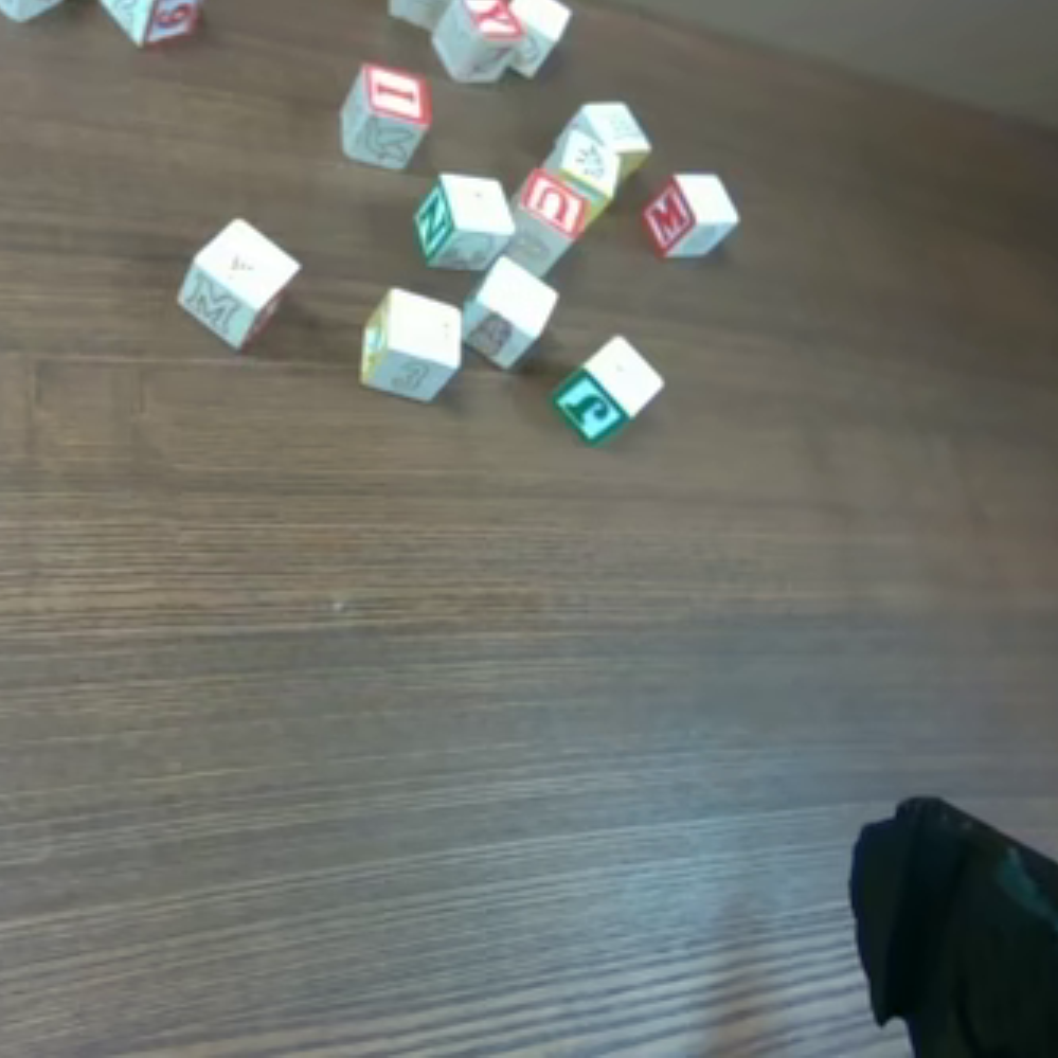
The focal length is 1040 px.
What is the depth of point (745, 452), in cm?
48.3
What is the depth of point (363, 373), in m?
0.408
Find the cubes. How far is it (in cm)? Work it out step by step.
Location: (465, 223)
Edges: (414, 223), (513, 223)
Apparent size = 513 − 414 = 99 px
True size ≈ 4.3 cm
Depth = focal length × true size / apparent size = 1040 × 4.3 / 99 = 45.2 cm
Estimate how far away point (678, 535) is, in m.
0.444
